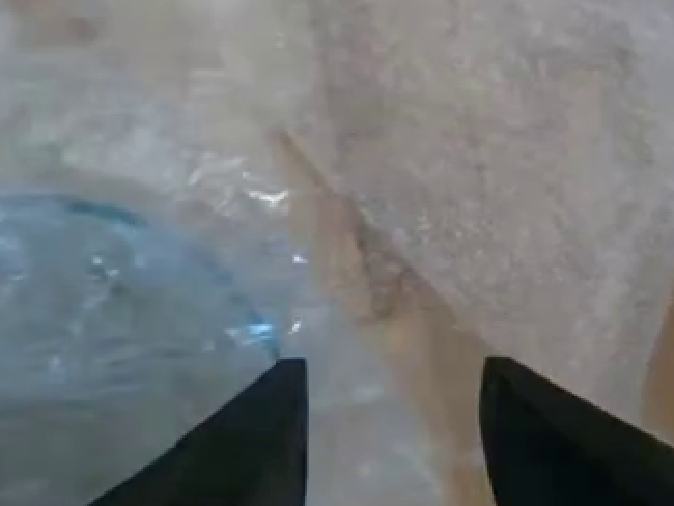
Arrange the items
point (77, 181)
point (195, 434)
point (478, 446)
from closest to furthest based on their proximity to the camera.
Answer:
point (195, 434) < point (77, 181) < point (478, 446)

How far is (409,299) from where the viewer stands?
0.233 m

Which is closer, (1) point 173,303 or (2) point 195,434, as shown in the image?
(2) point 195,434

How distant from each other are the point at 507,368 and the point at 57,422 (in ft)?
0.460

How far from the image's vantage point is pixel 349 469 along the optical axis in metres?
0.222

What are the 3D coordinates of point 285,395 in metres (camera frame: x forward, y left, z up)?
(0.086, 0.007, -0.018)

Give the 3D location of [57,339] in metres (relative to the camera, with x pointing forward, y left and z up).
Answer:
(0.189, 0.079, -0.024)

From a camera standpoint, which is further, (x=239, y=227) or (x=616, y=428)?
(x=239, y=227)

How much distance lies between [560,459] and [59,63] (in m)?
0.175

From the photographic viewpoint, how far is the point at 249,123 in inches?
8.40

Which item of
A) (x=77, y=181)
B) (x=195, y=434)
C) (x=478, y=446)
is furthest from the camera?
(x=478, y=446)

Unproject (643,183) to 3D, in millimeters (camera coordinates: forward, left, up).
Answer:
(277, -127, 29)

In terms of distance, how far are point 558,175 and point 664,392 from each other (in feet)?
0.340

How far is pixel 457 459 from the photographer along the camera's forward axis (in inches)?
9.35

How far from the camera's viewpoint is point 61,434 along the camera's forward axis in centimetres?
18.8

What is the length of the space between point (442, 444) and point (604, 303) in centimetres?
8.9

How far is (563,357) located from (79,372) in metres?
0.174

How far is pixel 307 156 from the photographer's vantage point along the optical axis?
220 mm

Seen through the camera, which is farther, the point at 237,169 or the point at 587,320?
the point at 587,320

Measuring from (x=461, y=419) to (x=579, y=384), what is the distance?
2.17 inches

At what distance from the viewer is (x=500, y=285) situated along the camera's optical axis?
0.812 ft

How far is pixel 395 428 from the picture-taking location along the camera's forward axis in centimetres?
22.9

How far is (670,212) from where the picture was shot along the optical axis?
28.2cm
